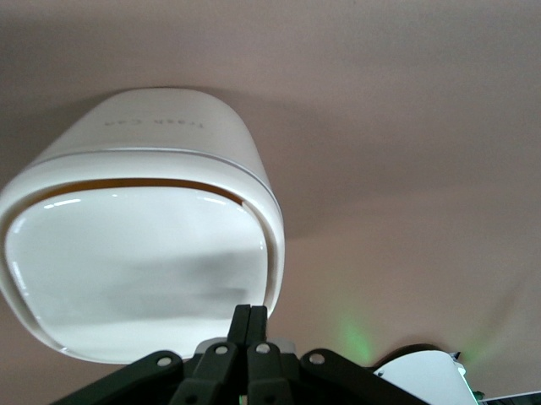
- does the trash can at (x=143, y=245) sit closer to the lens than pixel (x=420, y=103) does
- Yes.
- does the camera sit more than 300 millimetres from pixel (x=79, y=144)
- No.
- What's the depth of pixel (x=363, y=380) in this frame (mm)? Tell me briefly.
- The range from the camera to pixel (x=363, y=380) is 91 millimetres.
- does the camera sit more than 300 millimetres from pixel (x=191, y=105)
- No.
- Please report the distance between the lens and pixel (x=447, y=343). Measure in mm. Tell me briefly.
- The z-distance from the camera to pixel (x=447, y=343) is 515 millimetres.
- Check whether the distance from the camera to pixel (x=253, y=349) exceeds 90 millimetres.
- Yes.
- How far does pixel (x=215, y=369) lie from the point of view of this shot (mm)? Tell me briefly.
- Seen from the camera, pixel (x=215, y=369) lies at a depth of 98 millimetres.
